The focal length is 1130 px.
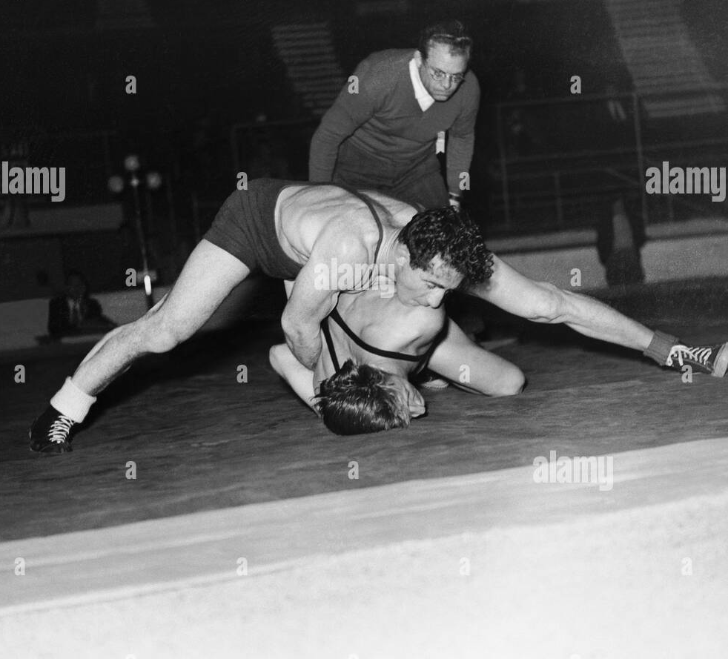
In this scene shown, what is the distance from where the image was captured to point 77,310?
742 cm

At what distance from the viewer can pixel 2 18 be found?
10.9 meters

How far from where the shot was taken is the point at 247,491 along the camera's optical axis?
3.00m

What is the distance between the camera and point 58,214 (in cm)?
912

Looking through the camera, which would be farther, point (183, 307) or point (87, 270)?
point (87, 270)

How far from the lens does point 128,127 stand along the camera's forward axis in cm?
992

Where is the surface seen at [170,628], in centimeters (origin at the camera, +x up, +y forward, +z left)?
(-59, 223, 38)

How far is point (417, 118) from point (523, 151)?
6.76 m

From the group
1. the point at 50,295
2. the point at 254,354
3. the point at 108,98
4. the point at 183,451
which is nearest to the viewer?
the point at 183,451

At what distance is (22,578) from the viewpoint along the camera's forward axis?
7.70 ft

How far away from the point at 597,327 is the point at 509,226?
583 centimetres

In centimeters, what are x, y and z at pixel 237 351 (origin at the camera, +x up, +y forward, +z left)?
(-12, 601, 67)

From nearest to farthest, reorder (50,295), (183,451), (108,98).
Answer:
(183,451) < (50,295) < (108,98)

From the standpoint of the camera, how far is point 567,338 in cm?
538

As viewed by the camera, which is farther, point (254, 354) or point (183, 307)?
point (254, 354)

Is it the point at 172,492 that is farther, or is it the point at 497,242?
the point at 497,242

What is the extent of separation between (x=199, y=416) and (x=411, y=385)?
3.07 feet

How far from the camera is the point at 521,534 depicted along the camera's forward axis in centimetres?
242

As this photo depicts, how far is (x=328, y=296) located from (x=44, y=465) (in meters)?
1.06

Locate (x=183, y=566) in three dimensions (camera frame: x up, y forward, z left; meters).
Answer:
(-0.49, 2.35, 0.37)

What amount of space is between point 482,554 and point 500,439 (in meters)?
0.96

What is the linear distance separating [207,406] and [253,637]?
2.19 meters

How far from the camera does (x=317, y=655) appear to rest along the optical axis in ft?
7.25
